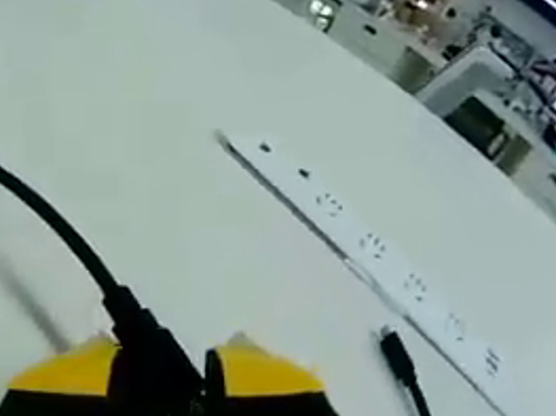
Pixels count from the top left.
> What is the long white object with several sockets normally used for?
Supplying power to several devices
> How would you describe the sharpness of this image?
The image is somewhat blurry and lacks fine detail.
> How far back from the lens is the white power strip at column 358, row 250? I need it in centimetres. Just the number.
29.5
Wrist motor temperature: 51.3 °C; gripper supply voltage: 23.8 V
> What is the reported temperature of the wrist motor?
The reported wrist motor temperature is 51.3 °C.
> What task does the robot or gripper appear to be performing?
The gripper appears to be handling a black cable, possibly to plug it in.
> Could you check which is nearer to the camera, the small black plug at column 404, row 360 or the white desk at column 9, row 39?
small black plug
